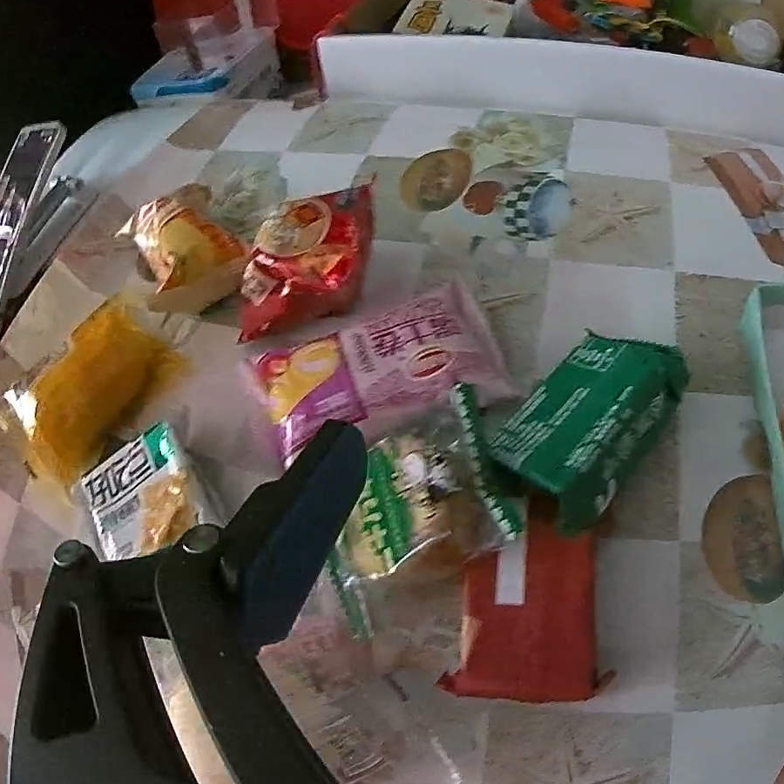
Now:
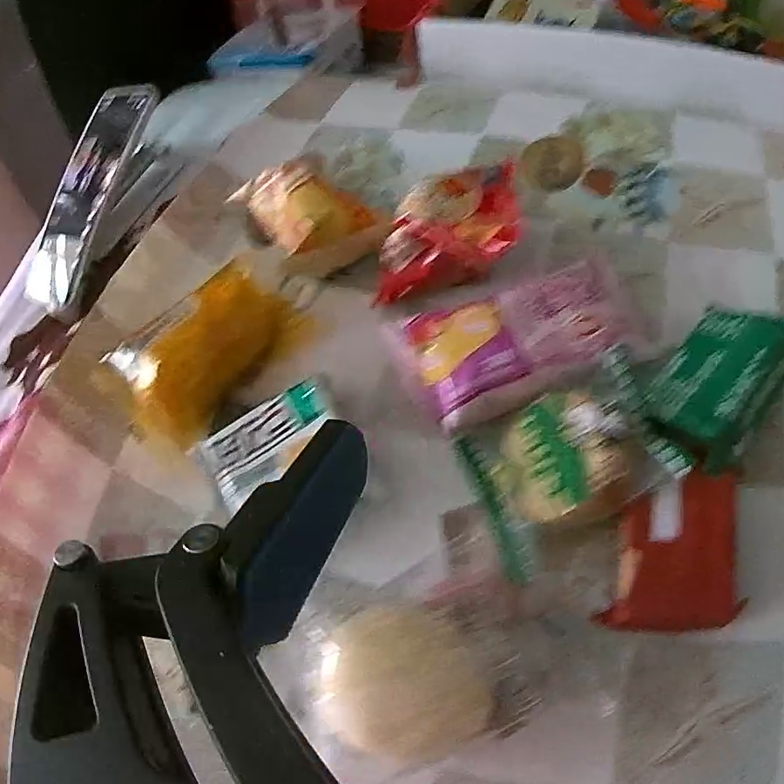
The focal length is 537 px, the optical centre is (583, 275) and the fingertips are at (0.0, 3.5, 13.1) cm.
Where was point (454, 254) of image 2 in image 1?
[305, 286]
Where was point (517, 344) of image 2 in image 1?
[355, 384]
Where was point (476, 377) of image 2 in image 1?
[312, 419]
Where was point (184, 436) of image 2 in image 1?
[69, 474]
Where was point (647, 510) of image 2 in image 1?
[492, 569]
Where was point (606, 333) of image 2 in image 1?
[451, 370]
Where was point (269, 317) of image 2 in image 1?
[145, 354]
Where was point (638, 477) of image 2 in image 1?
[472, 536]
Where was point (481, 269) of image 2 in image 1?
[337, 300]
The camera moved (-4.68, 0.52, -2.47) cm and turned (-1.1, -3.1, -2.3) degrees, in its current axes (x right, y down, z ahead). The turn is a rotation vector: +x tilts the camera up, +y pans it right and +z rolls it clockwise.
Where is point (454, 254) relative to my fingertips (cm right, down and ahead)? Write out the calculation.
In image 1: (305, 286)
Lens distortion: too large to triangulate
Depth: about 22.8 cm
Right of the camera = (x - centre x) * depth / focal length = (454 - 583) * 22.8 / 537 = -5.5 cm
Down from the camera = (y - centre y) * depth / focal length = (254 - 275) * 22.8 / 537 = -0.9 cm
Offset = (right, down, depth) - fingertips = (-5.5, -0.9, 22.8) - (0.0, 3.5, 13.1) = (-5.5, -4.4, 9.7) cm
Between the fingers? no
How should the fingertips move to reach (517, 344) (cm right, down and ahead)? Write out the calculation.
In image 1: (355, 384)
Lens distortion: too large to triangulate
Depth: about 20.2 cm
Right of the camera = (x - centre x) * depth / focal length = (517 - 583) * 20.2 / 537 = -2.5 cm
Down from the camera = (y - centre y) * depth / focal length = (344 - 275) * 20.2 / 537 = 2.6 cm
Offset = (right, down, depth) - fingertips = (-2.5, 2.6, 20.2) - (0.0, 3.5, 13.1) = (-2.5, -0.9, 7.1) cm
Between the fingers? no
